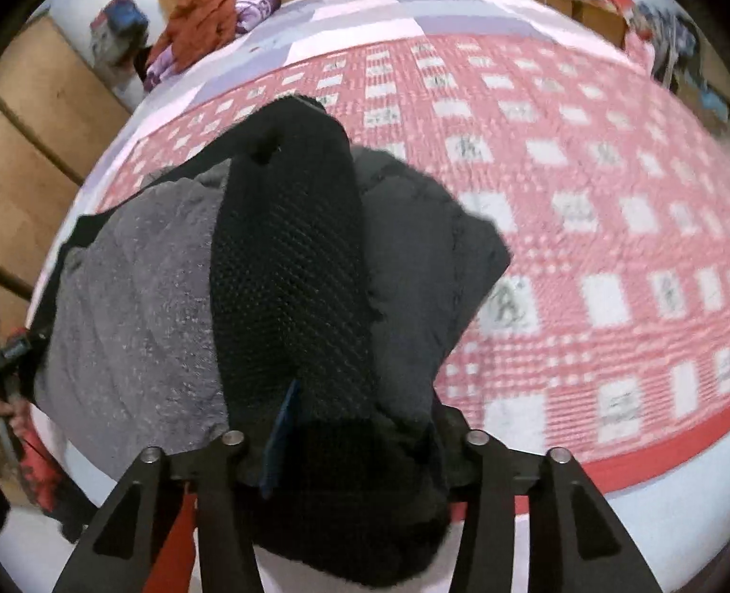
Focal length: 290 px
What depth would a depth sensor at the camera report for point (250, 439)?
~7.5 centimeters
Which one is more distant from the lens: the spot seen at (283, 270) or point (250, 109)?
point (250, 109)
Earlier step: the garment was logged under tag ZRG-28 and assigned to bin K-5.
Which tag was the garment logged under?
ZRG-28
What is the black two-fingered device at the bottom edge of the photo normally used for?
It is used for gripping and picking up objects.
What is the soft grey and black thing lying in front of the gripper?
It is a folded or bunched-up piece of fabric, probably a garment.
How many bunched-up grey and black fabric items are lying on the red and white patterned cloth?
There is one.
